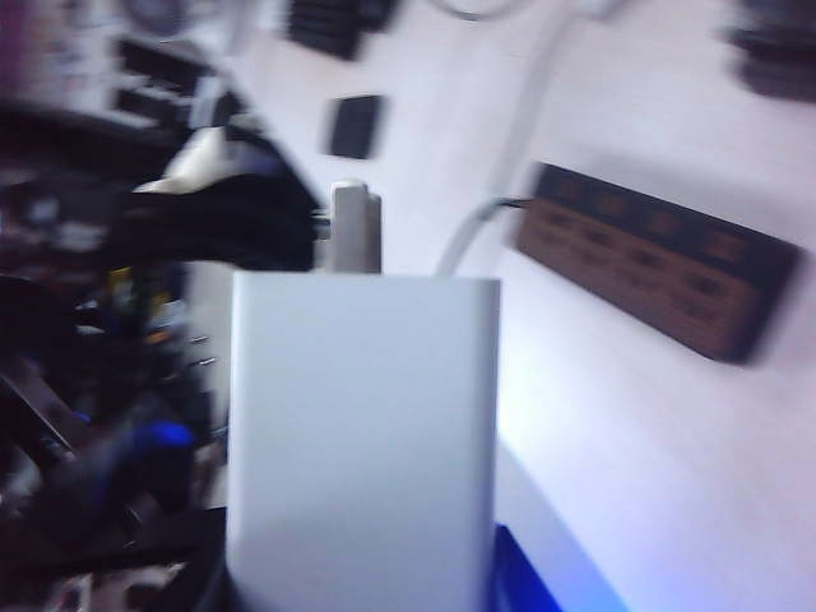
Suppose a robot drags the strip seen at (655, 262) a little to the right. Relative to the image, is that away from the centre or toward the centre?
away from the centre
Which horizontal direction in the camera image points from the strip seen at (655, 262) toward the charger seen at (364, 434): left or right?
left
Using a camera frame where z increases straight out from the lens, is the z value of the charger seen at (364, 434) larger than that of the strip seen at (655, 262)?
no
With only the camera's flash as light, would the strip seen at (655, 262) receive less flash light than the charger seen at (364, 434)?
yes
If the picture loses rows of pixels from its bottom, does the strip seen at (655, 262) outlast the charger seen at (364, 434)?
yes
